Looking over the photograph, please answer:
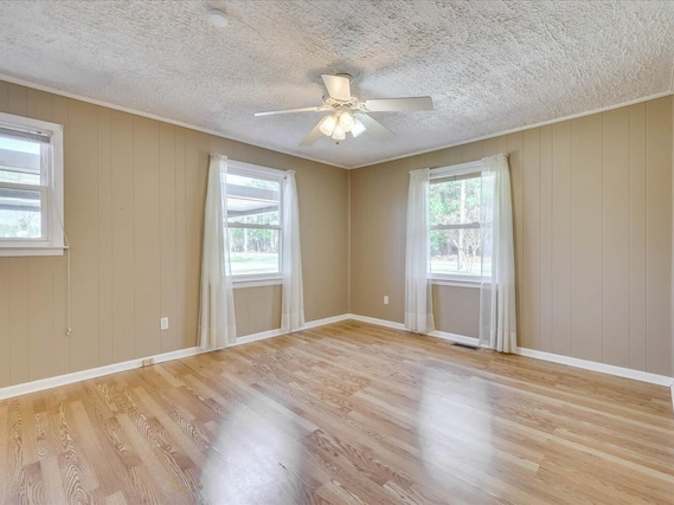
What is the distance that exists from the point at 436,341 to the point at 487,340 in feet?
1.99

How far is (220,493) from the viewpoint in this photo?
5.24 feet

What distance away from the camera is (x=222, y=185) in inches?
149

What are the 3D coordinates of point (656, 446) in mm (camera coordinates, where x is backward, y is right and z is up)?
(-2047, 1922, -1170)

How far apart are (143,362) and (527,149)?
471 cm

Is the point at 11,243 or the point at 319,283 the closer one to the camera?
the point at 11,243

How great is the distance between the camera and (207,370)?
317 centimetres

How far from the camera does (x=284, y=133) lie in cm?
380

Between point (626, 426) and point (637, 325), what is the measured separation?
1.24m

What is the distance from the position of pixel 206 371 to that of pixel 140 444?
118cm

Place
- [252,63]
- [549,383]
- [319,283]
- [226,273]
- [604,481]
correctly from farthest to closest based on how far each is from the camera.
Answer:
1. [319,283]
2. [226,273]
3. [549,383]
4. [252,63]
5. [604,481]

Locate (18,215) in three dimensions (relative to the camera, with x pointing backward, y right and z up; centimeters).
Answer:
(-260, -264, 30)

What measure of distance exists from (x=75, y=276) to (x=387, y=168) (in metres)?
4.10

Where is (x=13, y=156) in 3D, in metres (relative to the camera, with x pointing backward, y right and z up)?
(-2.59, -2.67, 0.79)

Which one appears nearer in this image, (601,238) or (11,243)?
(11,243)

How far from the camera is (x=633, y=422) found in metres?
2.33

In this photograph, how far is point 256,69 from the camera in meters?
2.44

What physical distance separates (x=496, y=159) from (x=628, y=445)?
2.89 metres

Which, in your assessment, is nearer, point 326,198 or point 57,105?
point 57,105

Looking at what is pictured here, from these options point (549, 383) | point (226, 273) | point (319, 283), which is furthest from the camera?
point (319, 283)

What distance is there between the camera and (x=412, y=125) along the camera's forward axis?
364cm

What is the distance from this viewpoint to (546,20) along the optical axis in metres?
1.97

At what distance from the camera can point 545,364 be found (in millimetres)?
3451
